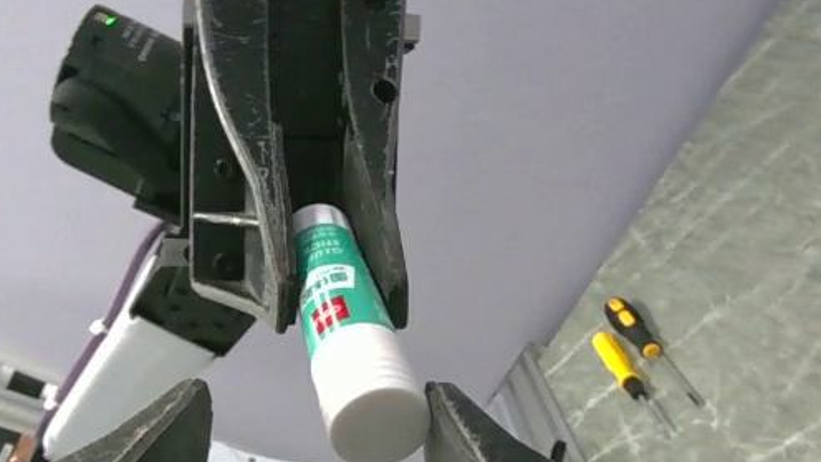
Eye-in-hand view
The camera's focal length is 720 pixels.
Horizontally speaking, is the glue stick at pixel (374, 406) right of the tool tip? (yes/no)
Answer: yes
